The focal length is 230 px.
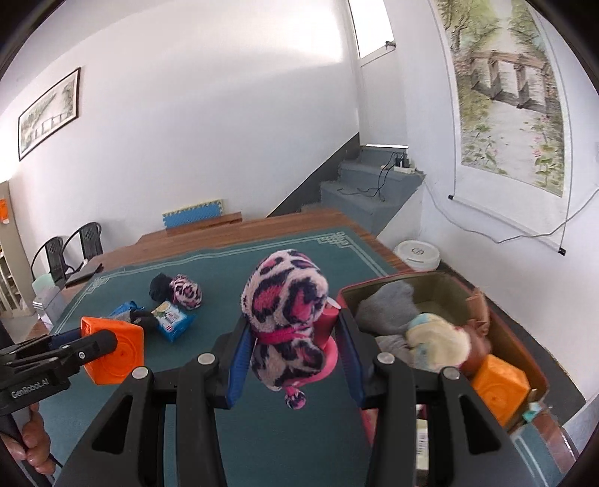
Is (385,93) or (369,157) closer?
(385,93)

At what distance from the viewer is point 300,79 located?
1.62 metres

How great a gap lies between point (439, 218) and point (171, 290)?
1.47 meters

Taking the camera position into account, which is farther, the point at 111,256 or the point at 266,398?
the point at 111,256

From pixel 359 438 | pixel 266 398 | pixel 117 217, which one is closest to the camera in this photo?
pixel 359 438

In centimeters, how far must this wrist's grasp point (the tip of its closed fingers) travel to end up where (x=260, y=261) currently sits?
36.8

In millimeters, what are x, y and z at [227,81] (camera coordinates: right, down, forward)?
(-572, -1484, 1477)

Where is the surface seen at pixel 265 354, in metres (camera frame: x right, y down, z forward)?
(-0.013, 0.046, 0.100)

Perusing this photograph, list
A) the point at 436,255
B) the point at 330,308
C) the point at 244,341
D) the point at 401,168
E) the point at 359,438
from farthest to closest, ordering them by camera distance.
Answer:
1. the point at 401,168
2. the point at 436,255
3. the point at 359,438
4. the point at 330,308
5. the point at 244,341

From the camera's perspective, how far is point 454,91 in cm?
77.9

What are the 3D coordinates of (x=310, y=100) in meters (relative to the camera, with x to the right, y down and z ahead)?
(0.146, -1.406, 1.734)

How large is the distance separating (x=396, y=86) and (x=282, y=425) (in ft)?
6.52

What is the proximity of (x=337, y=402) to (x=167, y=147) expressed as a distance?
6.901 ft

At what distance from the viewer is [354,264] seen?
1.448 feet

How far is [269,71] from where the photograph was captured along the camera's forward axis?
152.1cm

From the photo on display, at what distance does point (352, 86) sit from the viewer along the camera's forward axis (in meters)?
1.74

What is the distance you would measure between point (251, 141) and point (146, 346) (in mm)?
1889

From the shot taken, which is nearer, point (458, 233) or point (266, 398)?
point (266, 398)

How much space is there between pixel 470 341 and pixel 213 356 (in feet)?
0.79

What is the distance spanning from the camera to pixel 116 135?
4.508ft

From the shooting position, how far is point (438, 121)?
100.0cm

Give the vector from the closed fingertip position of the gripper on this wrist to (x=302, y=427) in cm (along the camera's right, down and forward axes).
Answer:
(0.6, 12.9, 4.8)

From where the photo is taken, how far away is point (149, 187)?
5.561 ft

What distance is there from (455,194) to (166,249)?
1.43m

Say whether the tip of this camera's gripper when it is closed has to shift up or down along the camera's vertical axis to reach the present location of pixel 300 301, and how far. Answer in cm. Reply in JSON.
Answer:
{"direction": "up", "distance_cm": 1.8}

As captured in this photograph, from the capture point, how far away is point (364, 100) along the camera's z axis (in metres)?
1.75

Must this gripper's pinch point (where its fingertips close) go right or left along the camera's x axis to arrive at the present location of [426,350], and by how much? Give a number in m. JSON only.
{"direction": "right", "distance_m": 0.105}
